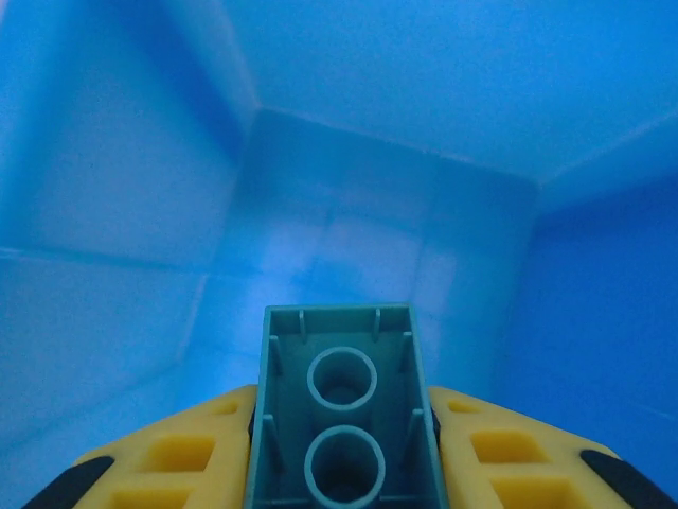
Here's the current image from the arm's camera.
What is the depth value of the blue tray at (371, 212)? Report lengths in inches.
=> 6.7
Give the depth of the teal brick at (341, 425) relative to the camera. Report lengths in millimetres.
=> 79
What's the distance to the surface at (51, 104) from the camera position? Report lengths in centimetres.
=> 6.9
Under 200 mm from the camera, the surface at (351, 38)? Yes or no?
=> Yes.
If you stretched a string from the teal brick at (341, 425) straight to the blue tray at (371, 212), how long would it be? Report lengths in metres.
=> 0.105
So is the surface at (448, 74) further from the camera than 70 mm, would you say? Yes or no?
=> Yes.
